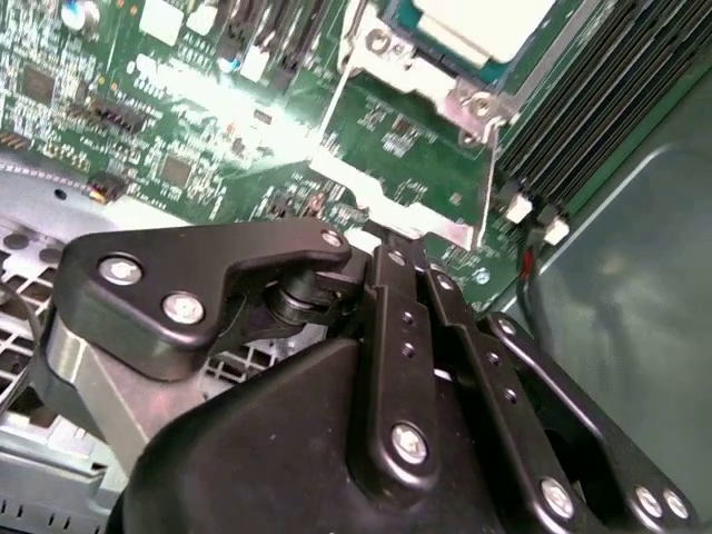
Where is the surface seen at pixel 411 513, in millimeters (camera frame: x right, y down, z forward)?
(8, 35, 62)

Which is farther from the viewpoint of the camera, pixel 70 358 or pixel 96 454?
pixel 96 454

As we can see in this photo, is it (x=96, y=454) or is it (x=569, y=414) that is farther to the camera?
(x=96, y=454)

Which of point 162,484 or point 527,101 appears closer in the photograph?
point 162,484

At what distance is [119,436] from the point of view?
0.067 m

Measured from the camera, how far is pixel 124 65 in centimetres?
16.5

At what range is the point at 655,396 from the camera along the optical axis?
132mm

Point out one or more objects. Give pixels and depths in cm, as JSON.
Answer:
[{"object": "thin silvery bar", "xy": [389, 199], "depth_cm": 19.4}]

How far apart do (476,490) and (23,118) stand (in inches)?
8.26

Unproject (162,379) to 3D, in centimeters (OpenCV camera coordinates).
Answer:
(-3.1, 1.9, 7.1)

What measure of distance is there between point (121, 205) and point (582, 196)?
213 millimetres

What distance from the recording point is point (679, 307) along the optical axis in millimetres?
138

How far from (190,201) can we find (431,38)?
4.73 inches

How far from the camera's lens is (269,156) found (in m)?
0.184

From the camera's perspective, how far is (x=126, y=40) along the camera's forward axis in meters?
0.161

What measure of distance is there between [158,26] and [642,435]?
21.2cm

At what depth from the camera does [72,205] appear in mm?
212

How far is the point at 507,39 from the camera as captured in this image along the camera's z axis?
5.98 inches
